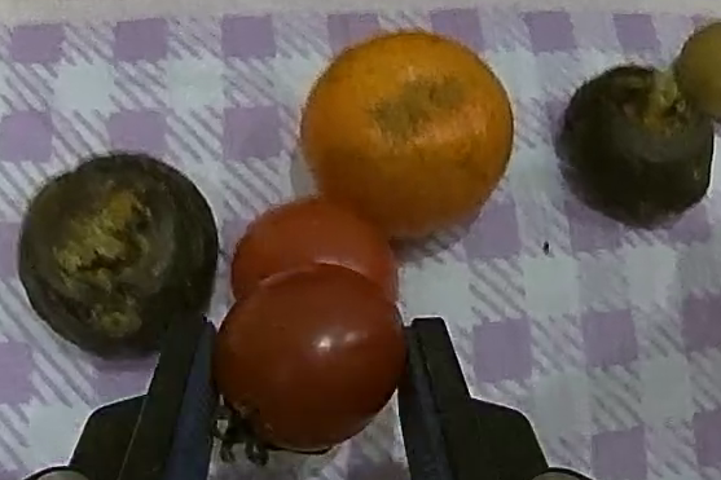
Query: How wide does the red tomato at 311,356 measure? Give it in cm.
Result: ~2.7 centimeters
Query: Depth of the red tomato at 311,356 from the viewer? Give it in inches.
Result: ~4.1 inches
